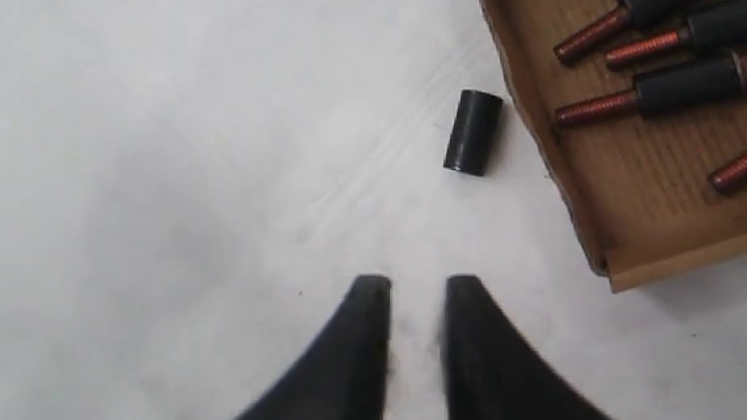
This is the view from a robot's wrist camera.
Query: Does the width of the sleeve exceed 3 cm?
Result: no
Query: How much does the sleeve measure along its longest side?
Result: 3.5 cm
Query: What depth does the camera see the sleeve at?
Result: 26.0 cm
